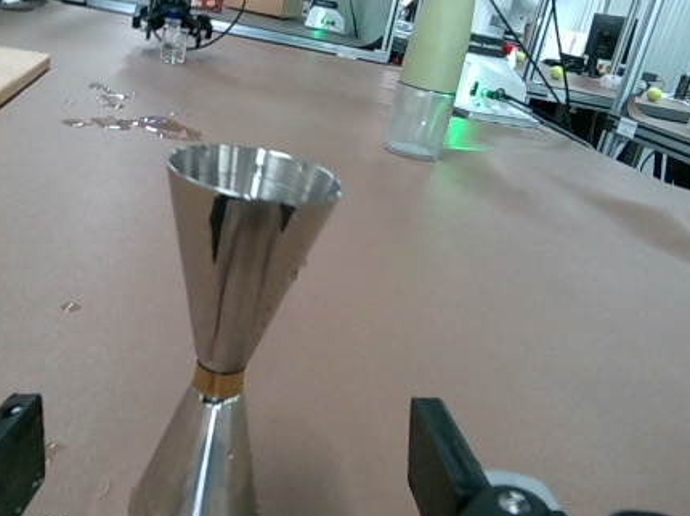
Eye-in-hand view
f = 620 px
Q: Distance of the metal jigger from the gripper fingertips? Tell me briefly.
A: roughly 57 millimetres
